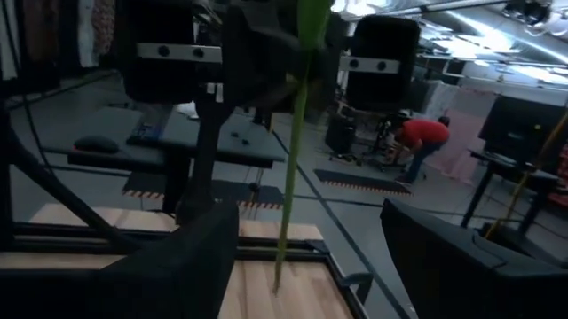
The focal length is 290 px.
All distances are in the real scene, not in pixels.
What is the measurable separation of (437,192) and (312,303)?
4142 millimetres

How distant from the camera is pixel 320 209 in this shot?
2902mm

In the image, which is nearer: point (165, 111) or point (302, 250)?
point (302, 250)

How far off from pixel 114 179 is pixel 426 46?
5294 millimetres

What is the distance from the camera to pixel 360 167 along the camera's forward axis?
450.3 cm

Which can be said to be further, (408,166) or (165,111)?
(408,166)

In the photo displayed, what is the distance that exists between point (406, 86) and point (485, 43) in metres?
5.970

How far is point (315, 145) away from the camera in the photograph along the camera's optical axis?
4974 millimetres

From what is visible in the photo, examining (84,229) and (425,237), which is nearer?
(425,237)

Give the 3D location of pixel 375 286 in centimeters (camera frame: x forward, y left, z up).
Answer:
(202.2, -62.8, -88.9)

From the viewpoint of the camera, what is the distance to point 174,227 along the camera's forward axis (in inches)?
29.55

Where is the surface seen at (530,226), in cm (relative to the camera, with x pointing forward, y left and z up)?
(236.6, -201.9, -54.5)

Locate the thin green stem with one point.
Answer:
[292,160]

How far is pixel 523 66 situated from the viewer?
15.100ft

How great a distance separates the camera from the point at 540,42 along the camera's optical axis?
176.92 inches

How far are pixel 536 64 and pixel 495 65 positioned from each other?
529mm

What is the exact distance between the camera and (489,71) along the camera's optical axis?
4.871 meters

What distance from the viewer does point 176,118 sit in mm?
1189
